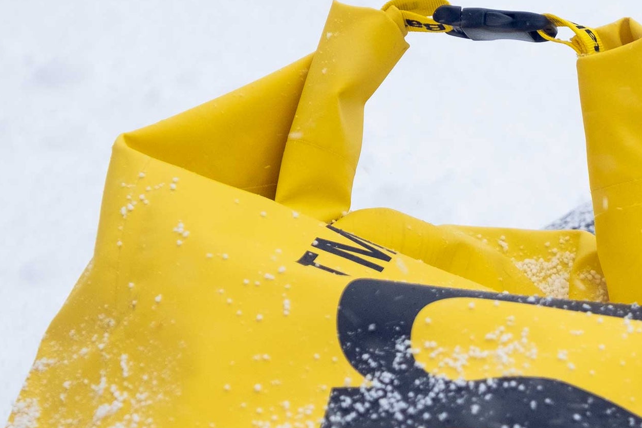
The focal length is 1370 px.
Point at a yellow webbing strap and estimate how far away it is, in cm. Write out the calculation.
Location: (428, 24)
Edge pixels: (383, 7), (602, 44)
Apparent span = √((602 - 383)² + (44 - 7)²) = 222 px
Physical span ≈ 11.5 cm
Depth = focal length · physical span / apparent span = 1370 · 11.5 / 222 = 71.0 cm
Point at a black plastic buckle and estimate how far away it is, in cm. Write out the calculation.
Location: (495, 23)
Edge pixels: (433, 18), (556, 29)
Apparent span = √((556 - 433)² + (29 - 18)²) = 123 px
Physical span ≈ 6.3 cm
Depth = focal length · physical span / apparent span = 1370 · 6.3 / 123 = 70.2 cm
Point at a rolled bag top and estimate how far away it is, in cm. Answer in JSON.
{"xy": [631, 155], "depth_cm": 66.5}
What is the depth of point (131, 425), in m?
0.58
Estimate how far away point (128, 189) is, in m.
0.62
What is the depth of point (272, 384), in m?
0.58
